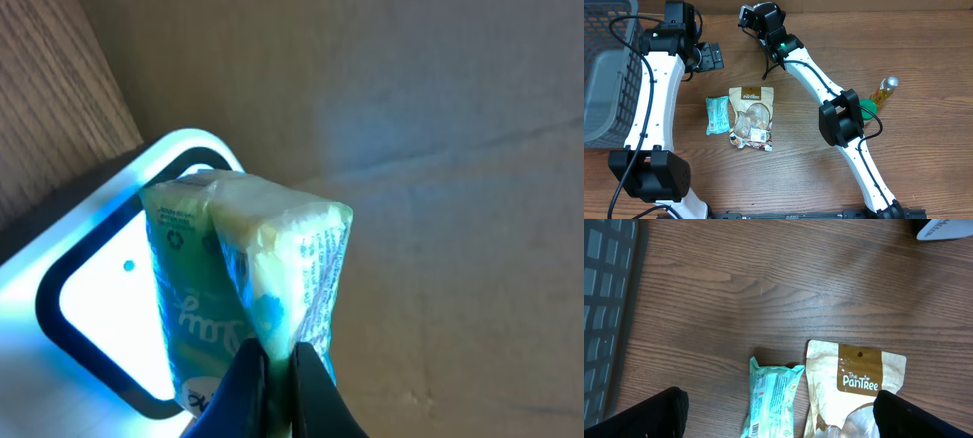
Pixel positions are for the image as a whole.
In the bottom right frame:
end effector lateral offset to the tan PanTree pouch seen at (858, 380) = Right by 110 mm
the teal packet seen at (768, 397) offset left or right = Left by 14 mm
